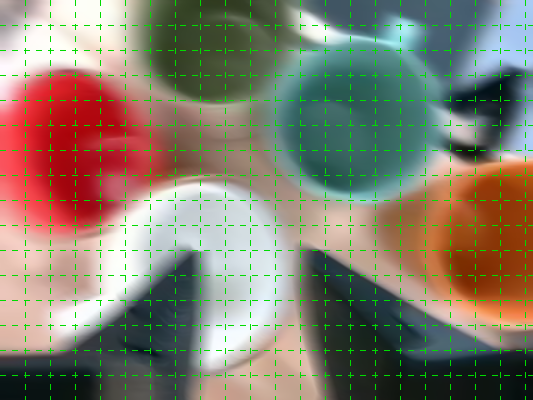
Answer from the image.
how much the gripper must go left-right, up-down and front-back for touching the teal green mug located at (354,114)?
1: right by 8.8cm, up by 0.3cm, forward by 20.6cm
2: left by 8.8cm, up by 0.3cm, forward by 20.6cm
1: right by 8.8cm, up by 0.3cm, forward by 20.6cm
